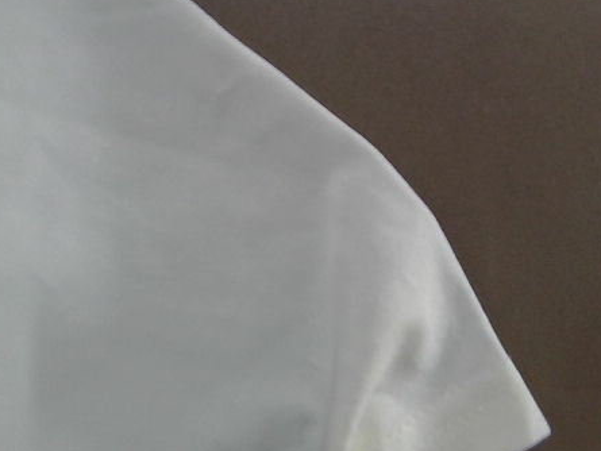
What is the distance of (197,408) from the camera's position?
0.506 ft

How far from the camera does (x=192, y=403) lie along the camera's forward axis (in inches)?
6.08

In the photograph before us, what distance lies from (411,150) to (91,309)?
0.090m

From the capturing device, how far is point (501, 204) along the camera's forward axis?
0.160 meters

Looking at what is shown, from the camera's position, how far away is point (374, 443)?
0.150m

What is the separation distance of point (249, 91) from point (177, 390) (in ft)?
0.250

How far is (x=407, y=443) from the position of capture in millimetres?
152

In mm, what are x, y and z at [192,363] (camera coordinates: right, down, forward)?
(-27, 34, 155)

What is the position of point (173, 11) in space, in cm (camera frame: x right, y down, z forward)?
(-3.1, -5.3, 15.3)

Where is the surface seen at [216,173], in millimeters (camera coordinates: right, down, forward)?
(-21, -13, 156)

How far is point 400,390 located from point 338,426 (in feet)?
0.056

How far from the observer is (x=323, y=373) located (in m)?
0.152

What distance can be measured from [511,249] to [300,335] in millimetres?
58

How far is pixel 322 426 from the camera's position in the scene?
0.496ft

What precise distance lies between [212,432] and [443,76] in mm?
106

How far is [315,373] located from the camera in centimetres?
15.2

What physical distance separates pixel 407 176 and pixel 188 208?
56 millimetres

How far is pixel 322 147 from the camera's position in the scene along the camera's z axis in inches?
6.07
